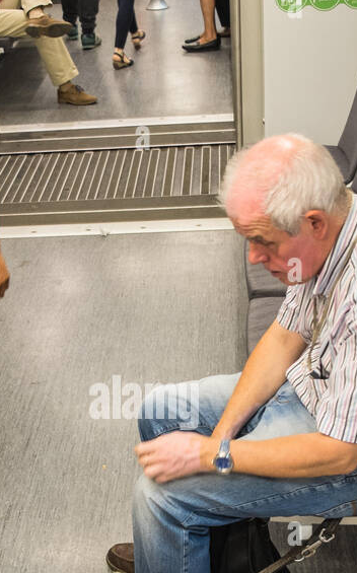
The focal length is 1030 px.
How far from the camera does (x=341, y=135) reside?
6.31 metres

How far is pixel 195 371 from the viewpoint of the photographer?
471 cm

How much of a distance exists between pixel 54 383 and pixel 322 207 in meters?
2.41

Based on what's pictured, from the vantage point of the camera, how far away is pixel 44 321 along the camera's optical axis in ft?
17.7

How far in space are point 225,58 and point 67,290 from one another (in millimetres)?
4961

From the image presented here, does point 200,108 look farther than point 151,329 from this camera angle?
Yes

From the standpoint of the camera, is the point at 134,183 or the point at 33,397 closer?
the point at 33,397

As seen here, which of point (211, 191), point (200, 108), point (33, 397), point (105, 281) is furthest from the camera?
point (200, 108)

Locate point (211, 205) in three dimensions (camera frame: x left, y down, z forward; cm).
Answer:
(-21, -50, 667)

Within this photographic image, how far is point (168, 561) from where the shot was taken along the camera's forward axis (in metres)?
2.92

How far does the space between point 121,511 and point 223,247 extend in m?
2.66

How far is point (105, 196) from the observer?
273 inches

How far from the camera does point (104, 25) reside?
40.6ft

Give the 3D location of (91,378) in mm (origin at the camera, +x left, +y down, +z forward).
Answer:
(402, 426, 4763)

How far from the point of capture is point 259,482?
2745 millimetres

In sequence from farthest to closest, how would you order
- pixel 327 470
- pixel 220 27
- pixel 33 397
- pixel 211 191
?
1. pixel 220 27
2. pixel 211 191
3. pixel 33 397
4. pixel 327 470

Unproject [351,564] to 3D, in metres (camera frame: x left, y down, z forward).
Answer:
(-0.59, 0.94, 3.45)

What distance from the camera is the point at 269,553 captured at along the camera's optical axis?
2.98 metres

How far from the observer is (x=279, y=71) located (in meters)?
6.52

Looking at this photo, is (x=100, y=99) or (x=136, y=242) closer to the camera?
(x=136, y=242)

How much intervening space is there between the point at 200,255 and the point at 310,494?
3.43m

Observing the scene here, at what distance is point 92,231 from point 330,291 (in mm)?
3930

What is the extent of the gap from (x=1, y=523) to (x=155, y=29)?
8719mm
